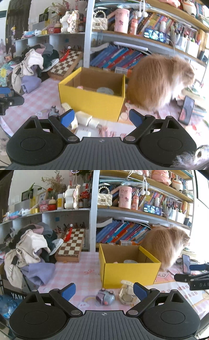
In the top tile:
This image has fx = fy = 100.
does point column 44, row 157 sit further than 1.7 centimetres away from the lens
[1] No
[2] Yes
2
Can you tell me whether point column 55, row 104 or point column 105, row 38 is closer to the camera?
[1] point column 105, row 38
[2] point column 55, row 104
2
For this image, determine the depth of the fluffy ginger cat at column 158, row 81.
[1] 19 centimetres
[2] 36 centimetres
2
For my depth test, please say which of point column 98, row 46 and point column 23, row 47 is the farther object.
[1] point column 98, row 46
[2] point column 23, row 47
2
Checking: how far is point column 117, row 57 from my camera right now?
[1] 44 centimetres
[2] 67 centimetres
2
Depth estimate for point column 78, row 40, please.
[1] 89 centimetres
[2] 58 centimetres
1
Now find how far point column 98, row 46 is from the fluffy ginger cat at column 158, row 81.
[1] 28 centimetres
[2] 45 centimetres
2
